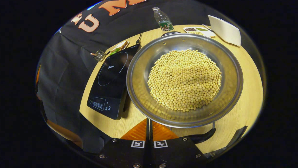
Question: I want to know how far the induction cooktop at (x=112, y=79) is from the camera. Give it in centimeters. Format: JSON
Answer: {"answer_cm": 24.6}

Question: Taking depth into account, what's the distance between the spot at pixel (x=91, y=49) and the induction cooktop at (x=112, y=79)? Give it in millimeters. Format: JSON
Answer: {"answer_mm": 784}

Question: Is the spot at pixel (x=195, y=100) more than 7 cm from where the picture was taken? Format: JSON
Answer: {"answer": true}

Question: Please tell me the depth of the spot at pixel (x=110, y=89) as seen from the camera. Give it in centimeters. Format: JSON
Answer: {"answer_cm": 22.6}

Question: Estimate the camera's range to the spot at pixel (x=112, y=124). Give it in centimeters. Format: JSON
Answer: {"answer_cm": 21.0}

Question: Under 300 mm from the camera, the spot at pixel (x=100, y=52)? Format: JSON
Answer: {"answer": false}

